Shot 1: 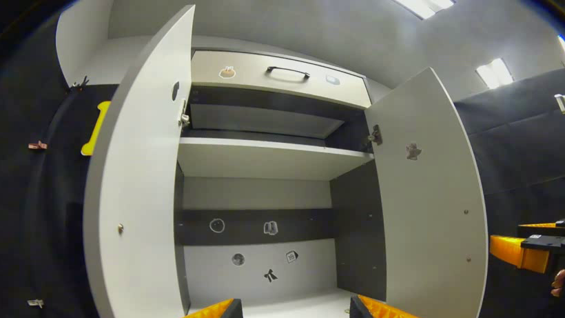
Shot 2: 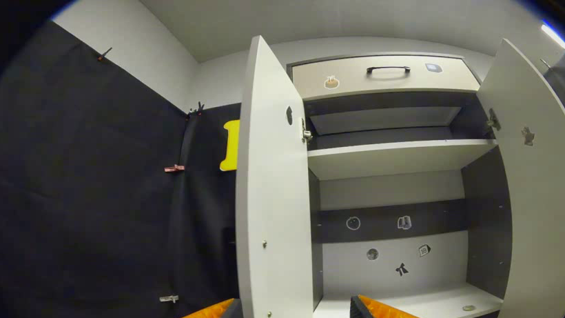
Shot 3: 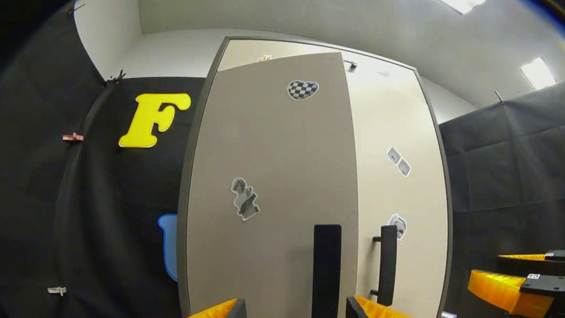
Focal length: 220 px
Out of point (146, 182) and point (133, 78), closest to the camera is point (146, 182).
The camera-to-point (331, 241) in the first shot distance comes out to 68.5 cm.
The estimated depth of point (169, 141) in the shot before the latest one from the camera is 108.4 cm.
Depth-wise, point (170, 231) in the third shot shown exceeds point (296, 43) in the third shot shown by 20.6 cm.
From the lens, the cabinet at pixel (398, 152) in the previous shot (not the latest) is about 47.6 cm away.
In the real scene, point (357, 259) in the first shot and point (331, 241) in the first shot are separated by 14.1 cm, point to point.
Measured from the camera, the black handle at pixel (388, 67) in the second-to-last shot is 50.2 cm away.
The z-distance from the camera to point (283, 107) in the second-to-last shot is 39.2 cm.
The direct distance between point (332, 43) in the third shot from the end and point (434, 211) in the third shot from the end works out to 148.6 cm.
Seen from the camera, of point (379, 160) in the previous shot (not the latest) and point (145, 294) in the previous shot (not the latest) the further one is point (145, 294) in the previous shot (not the latest).
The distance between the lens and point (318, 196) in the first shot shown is 73.9 cm.
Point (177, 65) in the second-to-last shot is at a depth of 177.7 cm.
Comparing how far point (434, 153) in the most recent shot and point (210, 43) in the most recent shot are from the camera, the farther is point (210, 43) in the most recent shot.
